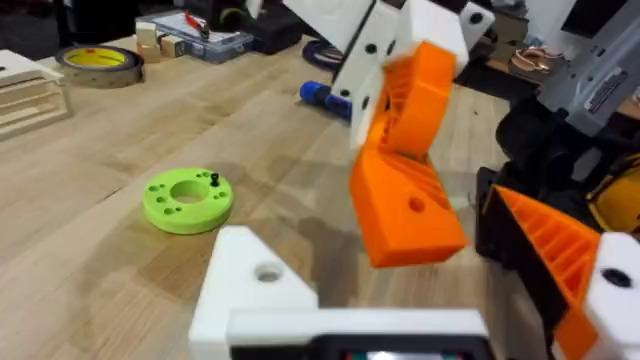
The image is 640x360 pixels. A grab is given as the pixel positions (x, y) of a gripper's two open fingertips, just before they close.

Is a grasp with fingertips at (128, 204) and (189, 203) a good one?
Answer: Yes

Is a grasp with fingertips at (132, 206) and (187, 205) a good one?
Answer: Yes

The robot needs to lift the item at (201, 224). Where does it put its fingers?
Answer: [[183, 201], [215, 241]]

